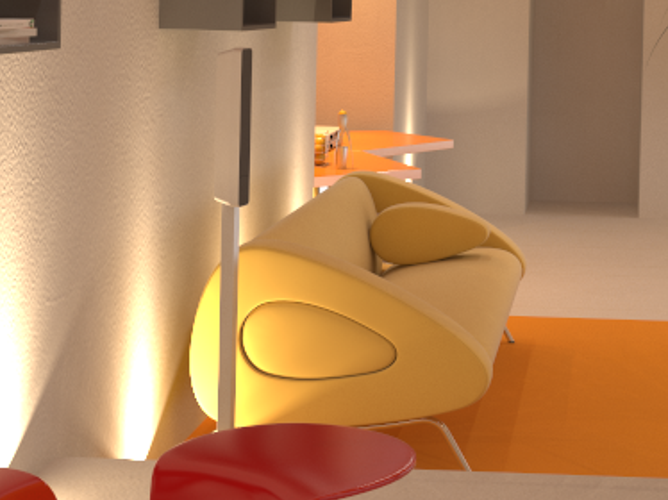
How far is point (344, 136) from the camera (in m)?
7.752
